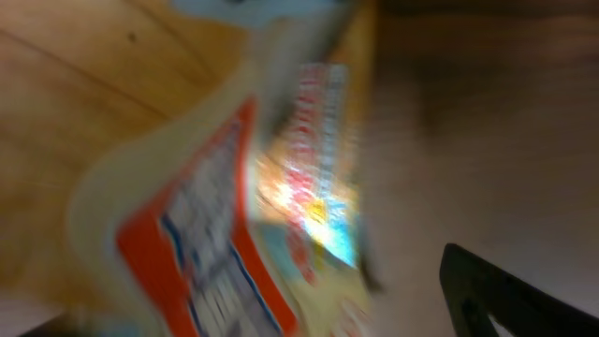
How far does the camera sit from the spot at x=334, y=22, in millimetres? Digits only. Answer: 96
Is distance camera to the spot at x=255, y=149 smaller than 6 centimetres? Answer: no
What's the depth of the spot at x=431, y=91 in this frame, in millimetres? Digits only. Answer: 112
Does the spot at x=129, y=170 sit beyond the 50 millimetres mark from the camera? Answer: yes
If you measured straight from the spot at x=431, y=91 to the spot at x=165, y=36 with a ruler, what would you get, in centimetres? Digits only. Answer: 9.2
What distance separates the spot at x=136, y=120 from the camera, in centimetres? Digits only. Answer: 10.0
